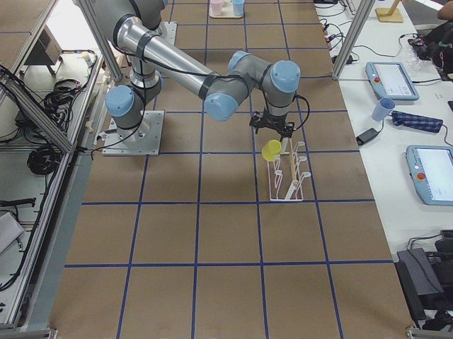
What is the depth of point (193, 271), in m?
0.936
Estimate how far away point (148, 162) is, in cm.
116.0
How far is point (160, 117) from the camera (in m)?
1.269
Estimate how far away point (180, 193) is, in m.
1.085
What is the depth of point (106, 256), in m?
0.959
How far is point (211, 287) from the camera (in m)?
0.909
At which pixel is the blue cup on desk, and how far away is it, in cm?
(383, 106), 129.8 cm
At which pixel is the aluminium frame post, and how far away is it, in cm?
(345, 55), 127.3 cm
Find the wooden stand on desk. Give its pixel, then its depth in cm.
(391, 15), 179.5 cm
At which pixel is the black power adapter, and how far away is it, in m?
(369, 133), 1.296 m
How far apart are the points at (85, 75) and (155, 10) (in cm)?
197.9
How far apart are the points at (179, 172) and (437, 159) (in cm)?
118.3
